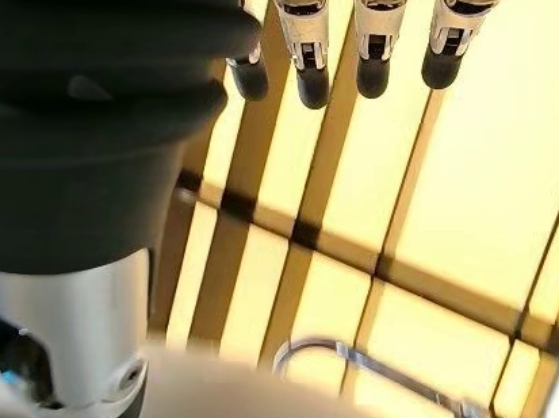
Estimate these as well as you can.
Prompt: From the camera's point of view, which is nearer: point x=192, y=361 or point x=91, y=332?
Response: point x=91, y=332

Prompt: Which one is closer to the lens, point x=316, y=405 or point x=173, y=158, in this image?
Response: point x=173, y=158

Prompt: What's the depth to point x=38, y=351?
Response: about 71 millimetres

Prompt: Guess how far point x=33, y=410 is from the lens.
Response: about 82 millimetres

